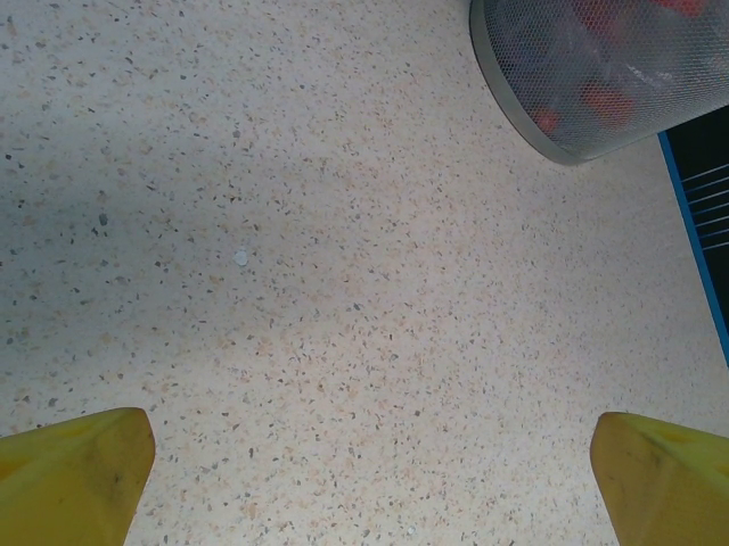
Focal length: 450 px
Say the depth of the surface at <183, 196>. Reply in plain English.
From the lens, the surface at <183, 196> is about 21.7 centimeters away.
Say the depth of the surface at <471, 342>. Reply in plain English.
From the lens, the surface at <471, 342> is about 30.7 centimeters away.
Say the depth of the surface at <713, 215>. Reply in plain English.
From the lens, the surface at <713, 215> is about 64.8 centimeters away.
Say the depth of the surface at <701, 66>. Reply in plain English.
From the lens, the surface at <701, 66> is about 31.2 centimeters away.
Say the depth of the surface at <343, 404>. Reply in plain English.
From the lens, the surface at <343, 404> is about 23.9 centimeters away.
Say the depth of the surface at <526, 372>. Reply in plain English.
From the lens, the surface at <526, 372> is about 33.3 centimeters away.
